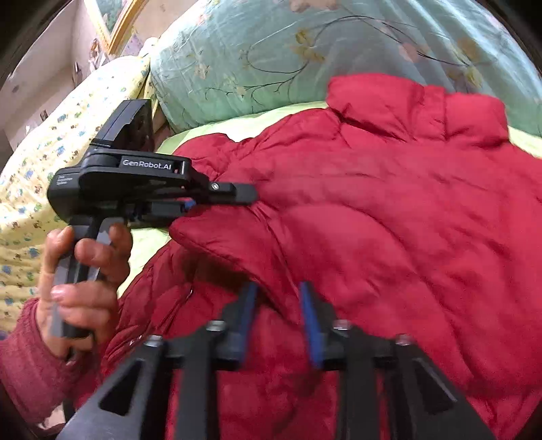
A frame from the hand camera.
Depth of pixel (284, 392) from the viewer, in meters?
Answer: 0.104 meters
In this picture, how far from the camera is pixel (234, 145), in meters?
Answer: 0.251 meters
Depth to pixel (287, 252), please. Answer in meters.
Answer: 0.146 meters
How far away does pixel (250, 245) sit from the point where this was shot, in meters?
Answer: 0.138 meters
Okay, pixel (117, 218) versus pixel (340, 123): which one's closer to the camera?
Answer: pixel (117, 218)
